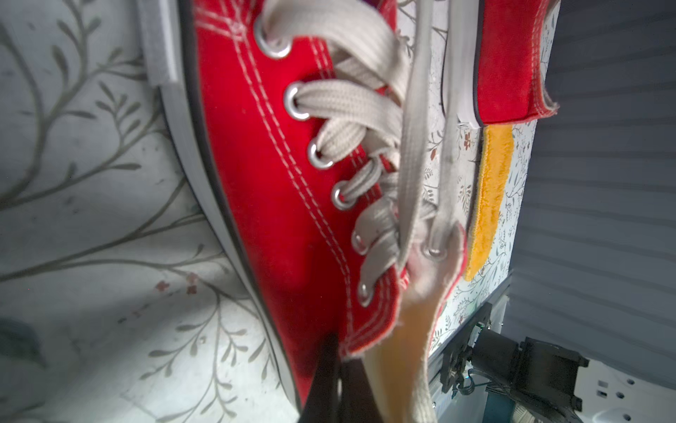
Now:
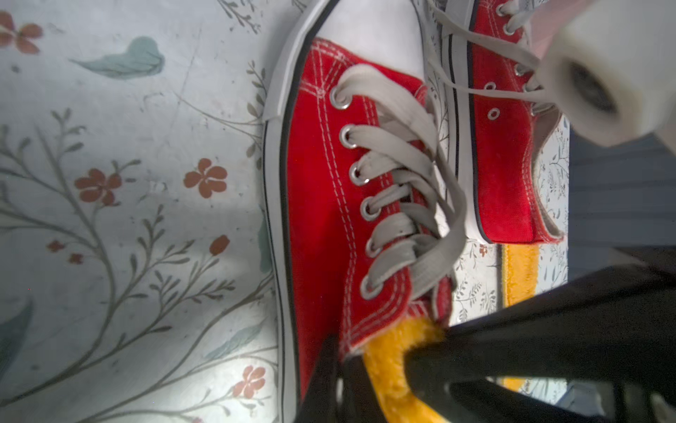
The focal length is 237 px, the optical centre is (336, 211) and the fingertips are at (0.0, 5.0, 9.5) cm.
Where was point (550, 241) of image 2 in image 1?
[544, 113]
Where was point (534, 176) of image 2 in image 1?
[543, 36]
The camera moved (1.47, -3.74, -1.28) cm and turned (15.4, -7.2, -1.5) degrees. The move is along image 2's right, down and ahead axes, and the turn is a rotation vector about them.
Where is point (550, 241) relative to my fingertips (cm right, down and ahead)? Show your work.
Same point in image 1: (544, 113)
Lens distortion: small, but non-square pixels can throw off triangulation
Depth ≈ 17.6 cm
Right of the camera = (x - centre x) × depth / focal length = (550 - 336) × 17.6 / 237 = 15.9 cm
Down from the camera = (y - centre y) × depth / focal length = (241 - 211) × 17.6 / 237 = 2.2 cm
Offset = (right, down, depth) - fingertips = (15.9, 2.2, 17.6) - (0.0, 5.0, 9.5) = (15.9, -2.8, 8.1) cm
Between the fingers? no
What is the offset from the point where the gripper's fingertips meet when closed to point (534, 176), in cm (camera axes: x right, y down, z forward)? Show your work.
Same point in image 1: (543, 36)
Lens distortion: small, but non-square pixels can throw off triangulation
Depth ≈ 17.8 cm
Right of the camera = (x - centre x) × depth / focal length = (534 - 336) × 17.8 / 237 = 14.9 cm
Down from the camera = (y - centre y) × depth / focal length = (176 - 211) × 17.8 / 237 = -2.6 cm
Offset = (right, down, depth) - fingertips = (14.9, -2.6, 17.8) - (0.0, 5.0, 9.5) = (14.9, -7.6, 8.3) cm
Between the fingers? no
